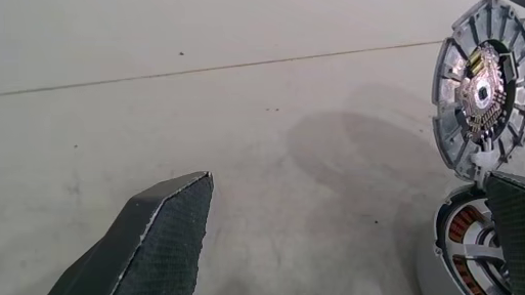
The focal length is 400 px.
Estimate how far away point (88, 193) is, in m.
0.187
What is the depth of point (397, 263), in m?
0.198
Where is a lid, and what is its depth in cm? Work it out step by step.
Position in the image: (484, 81)
Opposite edges: (464, 178), (502, 0)
Apparent size = sqrt((502 - 464)**2 + (178 - 0)**2) = 182 px
Physical size ~ 9.0 cm
Depth = focal length * physical size / apparent size = 400 * 9.0 / 182 = 19.8 cm
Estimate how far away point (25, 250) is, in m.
0.160
